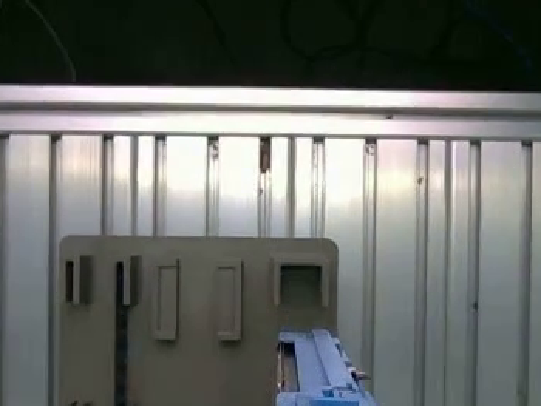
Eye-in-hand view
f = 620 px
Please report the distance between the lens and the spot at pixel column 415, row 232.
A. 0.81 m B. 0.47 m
B

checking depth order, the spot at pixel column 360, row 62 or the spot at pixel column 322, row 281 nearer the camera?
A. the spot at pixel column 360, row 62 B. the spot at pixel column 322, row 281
B

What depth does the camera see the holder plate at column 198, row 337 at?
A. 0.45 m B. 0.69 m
A

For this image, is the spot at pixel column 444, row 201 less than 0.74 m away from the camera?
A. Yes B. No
A

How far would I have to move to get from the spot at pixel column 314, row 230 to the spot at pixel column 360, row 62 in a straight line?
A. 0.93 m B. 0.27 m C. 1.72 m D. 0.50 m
A

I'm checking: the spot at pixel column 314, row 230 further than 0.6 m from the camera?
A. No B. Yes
A

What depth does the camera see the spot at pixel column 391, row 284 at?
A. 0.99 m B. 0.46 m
B

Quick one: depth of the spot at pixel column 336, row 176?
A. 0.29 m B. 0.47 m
B

